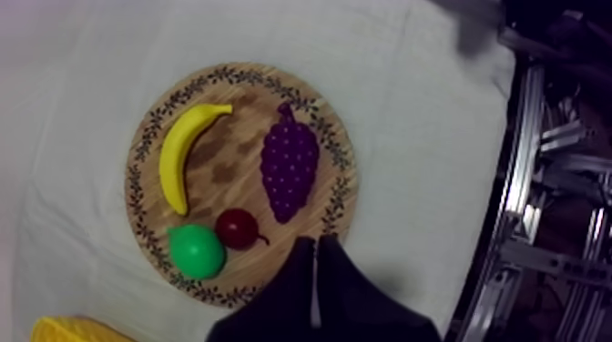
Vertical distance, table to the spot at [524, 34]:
34 mm.
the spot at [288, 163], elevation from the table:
52 mm.
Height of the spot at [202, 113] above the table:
27 mm.
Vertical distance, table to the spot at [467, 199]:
0 mm.
